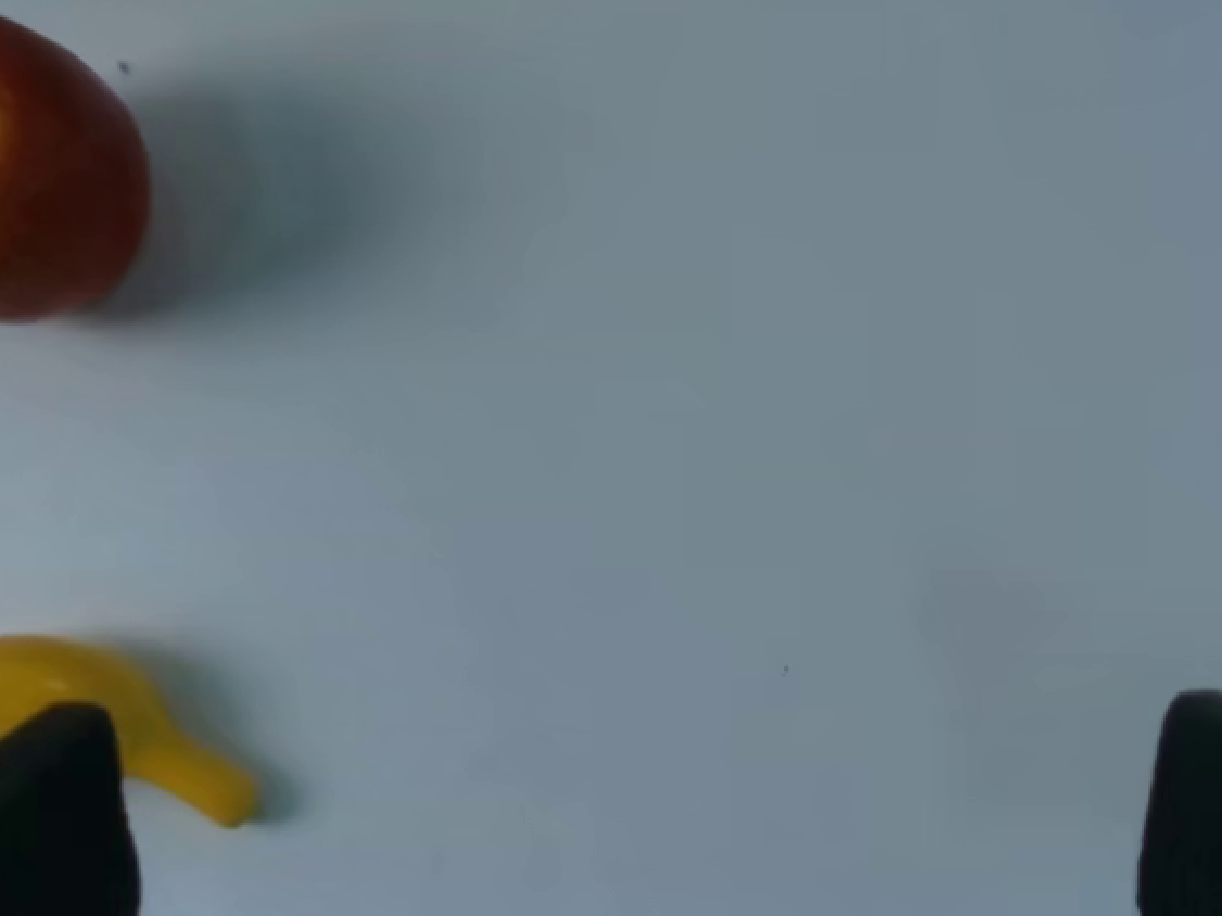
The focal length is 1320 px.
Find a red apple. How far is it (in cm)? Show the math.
Location: (20, 155)
Opposite edges: (23, 27), (23, 320)
Span in pixels = 320 - 27 = 293 px
Actual span ≈ 7.6 cm
Depth = focal length * actual span / span in pixels = 1320 * 7.6 / 293 = 34.2 cm
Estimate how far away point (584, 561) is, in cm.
37.5
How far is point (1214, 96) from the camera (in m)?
0.387
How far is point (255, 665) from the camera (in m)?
0.376
